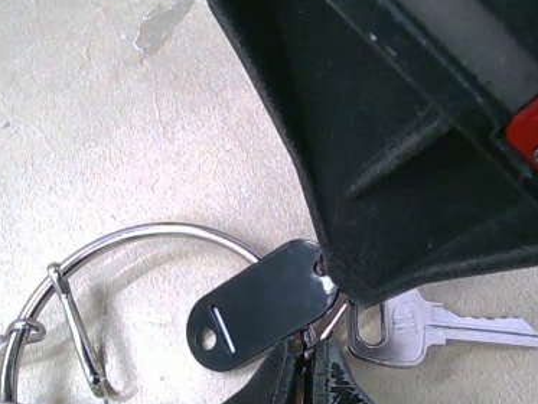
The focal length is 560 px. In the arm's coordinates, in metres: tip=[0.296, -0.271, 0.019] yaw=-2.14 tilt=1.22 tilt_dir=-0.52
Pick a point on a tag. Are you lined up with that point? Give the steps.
Tag: at (258, 328)
Going straight down, the gripper lands at: (313, 357)
Error right in the picture ≈ -0.013 m
Error up in the picture ≈ 0.006 m
Picture right, in the arm's axes = (cos(yaw), sin(yaw)) = (cos(-2.14), sin(-2.14)) = (-0.539, -0.842)
Picture up, in the arm's axes = (-sin(yaw), cos(yaw)) = (0.842, -0.539)
Move = error right × picture right + error up × picture up = -0.013 × (-0.539, -0.842) + 0.006 × (0.842, -0.539) = (0.012, 0.008) m
Goal = tip + move = (0.296, -0.271) + (0.012, 0.008) = (0.308, -0.263) m
Distance to move = √(0.012² + 0.008²) = 0.014 m
Lined up (within 0.02 m)? 0.014 < 0.02, so yes
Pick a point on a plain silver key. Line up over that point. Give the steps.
Plain silver key: at (440, 329)
Going straight down, the gripper lands at: (313, 357)
Error right in the picture ≈ 0.035 m
Error up in the picture ≈ 0.005 m
Picture right, in the arm's axes = (cos(yaw), sin(yaw)) = (cos(-2.14), sin(-2.14)) = (-0.539, -0.842)
Picture up, in the arm's axes = (-sin(yaw), cos(yaw)) = (0.842, -0.539)
Move = error right × picture right + error up × picture up = 0.035 × (-0.539, -0.842) + 0.005 × (0.842, -0.539) = (-0.015, -0.032) m
Goal = tip + move = (0.296, -0.271) + (-0.015, -0.032) = (0.281, -0.303) m
Distance to move = √((-0.015)² + (-0.032)²) = 0.035 m
Lined up to begin with (within 0.02 m)? 0.035 ≥ 0.02, so no
